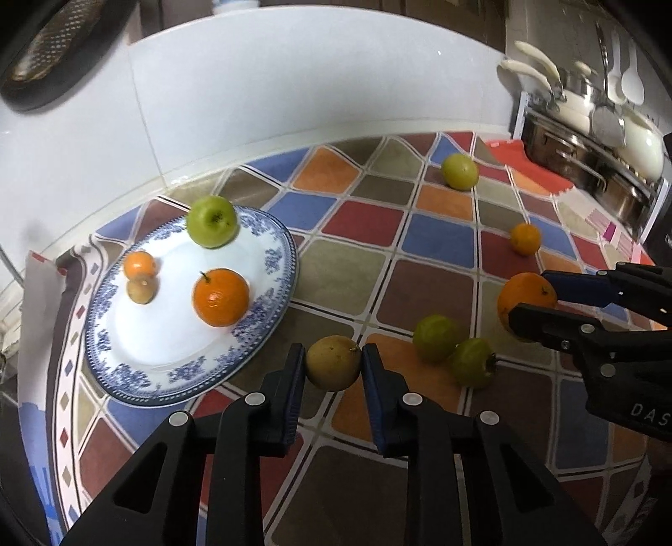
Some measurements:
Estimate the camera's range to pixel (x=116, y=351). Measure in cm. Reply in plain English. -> Along the camera's viewing axis, pixel (x=116, y=351) is 15.0 centimetres out.
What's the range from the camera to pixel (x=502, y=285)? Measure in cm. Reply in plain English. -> From the viewpoint of this photo, pixel (x=502, y=285) is 18.5 centimetres away.
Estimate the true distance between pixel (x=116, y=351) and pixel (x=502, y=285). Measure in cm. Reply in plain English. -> distance from pixel (x=116, y=351) to pixel (x=502, y=285) is roughly 32.6 centimetres
